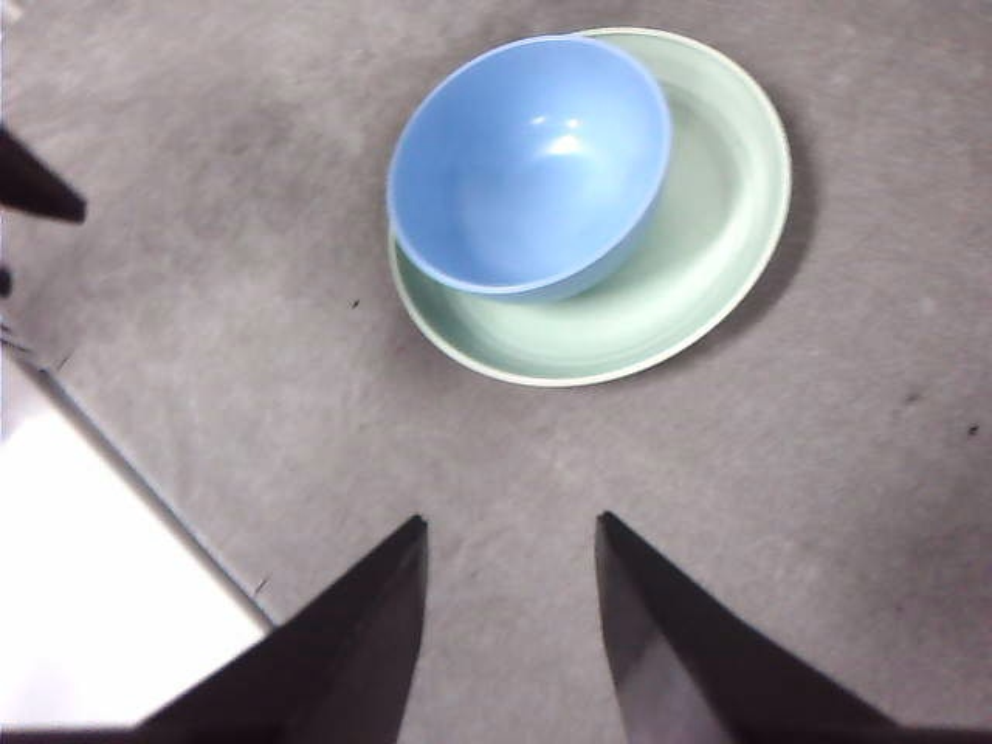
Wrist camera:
| the green plate at pixel (706,233) left/right of gripper | Right |
| jaw alignment to the blue bowl at pixel (530,163) | Right 12mm, up 40mm |
